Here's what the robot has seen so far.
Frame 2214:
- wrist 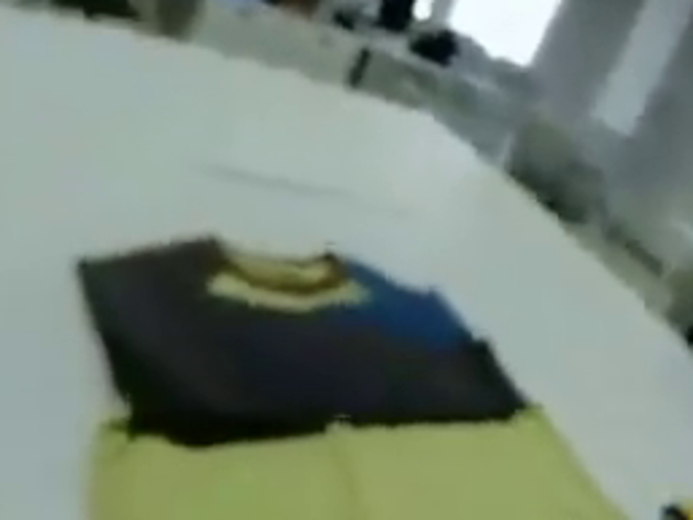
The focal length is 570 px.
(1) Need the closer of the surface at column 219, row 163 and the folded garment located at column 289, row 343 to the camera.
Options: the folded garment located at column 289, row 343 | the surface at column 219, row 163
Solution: the folded garment located at column 289, row 343
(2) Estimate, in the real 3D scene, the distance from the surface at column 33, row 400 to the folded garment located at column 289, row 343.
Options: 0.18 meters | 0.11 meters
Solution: 0.18 meters
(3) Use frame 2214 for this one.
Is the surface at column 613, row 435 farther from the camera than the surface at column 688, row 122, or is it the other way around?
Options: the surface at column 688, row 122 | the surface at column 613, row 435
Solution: the surface at column 688, row 122
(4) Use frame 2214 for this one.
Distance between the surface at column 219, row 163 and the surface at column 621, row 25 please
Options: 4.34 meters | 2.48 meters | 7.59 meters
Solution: 4.34 meters
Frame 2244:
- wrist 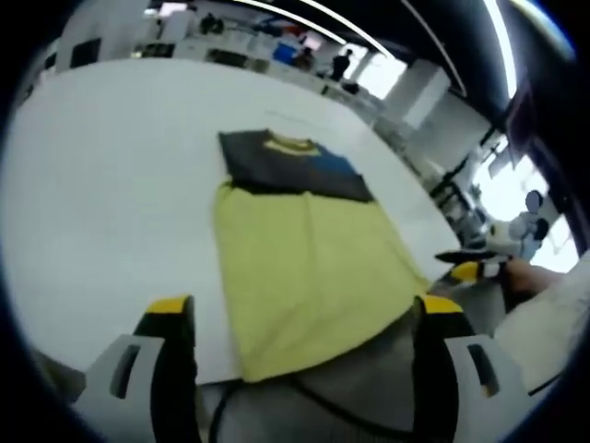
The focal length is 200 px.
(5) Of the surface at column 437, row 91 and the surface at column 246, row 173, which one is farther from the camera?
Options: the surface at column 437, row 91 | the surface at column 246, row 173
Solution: the surface at column 437, row 91
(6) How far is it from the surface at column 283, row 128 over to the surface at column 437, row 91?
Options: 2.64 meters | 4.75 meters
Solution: 4.75 meters
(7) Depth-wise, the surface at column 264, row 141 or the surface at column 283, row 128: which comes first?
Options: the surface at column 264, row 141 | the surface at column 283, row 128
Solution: the surface at column 264, row 141
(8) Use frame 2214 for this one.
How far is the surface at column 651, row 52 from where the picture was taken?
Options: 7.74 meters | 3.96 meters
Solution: 3.96 meters
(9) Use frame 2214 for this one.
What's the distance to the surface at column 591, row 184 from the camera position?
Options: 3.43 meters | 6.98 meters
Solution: 3.43 meters
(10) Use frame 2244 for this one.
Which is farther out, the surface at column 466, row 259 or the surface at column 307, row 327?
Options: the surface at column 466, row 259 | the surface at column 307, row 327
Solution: the surface at column 466, row 259
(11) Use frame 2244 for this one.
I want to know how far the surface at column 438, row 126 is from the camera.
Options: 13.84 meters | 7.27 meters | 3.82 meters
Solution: 3.82 meters
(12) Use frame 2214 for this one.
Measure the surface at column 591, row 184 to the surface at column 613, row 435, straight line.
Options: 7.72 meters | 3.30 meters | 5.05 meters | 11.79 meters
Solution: 3.30 meters
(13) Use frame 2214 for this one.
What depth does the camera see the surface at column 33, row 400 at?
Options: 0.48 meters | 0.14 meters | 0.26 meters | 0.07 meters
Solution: 0.26 meters
